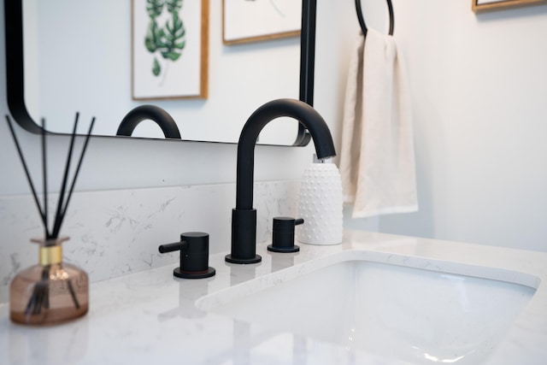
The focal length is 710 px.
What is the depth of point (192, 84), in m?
1.047
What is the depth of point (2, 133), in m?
0.809
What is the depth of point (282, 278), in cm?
97.0
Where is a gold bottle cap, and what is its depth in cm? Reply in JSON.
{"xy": [49, 250], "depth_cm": 73.1}
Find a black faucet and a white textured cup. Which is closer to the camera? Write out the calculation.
Black faucet: at (248, 167), depth ≈ 101.2 cm
White textured cup: at (320, 205), depth ≈ 115.5 cm
Comparison: 101.2 < 115.5
Answer: black faucet
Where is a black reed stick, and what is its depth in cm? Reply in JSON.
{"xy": [65, 179], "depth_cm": 75.4}
